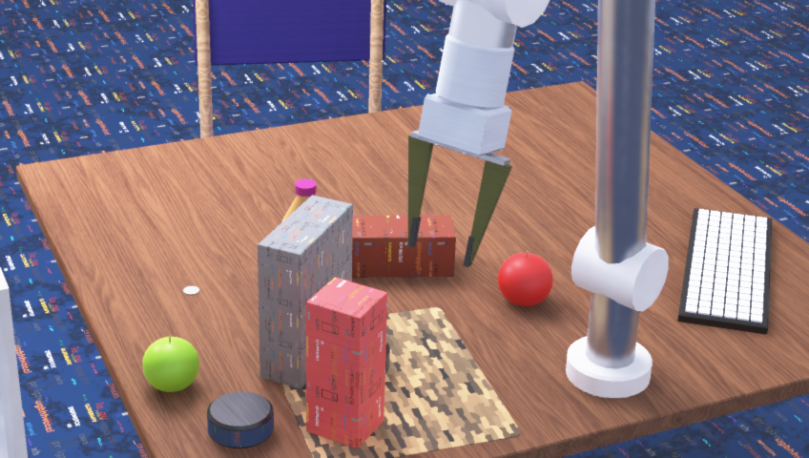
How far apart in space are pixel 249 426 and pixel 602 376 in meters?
0.481

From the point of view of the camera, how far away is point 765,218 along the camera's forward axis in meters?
2.440

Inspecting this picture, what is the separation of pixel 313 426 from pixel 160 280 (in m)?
0.462

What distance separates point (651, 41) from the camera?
174.7 centimetres

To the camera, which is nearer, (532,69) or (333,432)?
(333,432)

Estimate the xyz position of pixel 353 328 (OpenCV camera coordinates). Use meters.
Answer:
(-0.062, 0.122, 1.791)

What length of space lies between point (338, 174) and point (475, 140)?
1.069 m

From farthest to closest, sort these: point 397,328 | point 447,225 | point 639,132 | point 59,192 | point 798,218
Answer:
point 798,218 → point 59,192 → point 447,225 → point 397,328 → point 639,132

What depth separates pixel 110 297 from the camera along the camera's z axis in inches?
86.07

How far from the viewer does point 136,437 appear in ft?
10.222

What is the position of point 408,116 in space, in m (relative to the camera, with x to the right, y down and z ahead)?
(0.008, -0.214, 2.805)

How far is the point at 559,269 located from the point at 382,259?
0.283 meters

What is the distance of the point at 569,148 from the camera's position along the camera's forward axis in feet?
8.861

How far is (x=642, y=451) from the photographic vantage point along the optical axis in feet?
10.252

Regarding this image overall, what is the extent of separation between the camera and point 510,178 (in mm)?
2581

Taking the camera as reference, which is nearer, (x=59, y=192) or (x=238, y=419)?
(x=238, y=419)

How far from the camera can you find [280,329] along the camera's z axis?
1956 millimetres
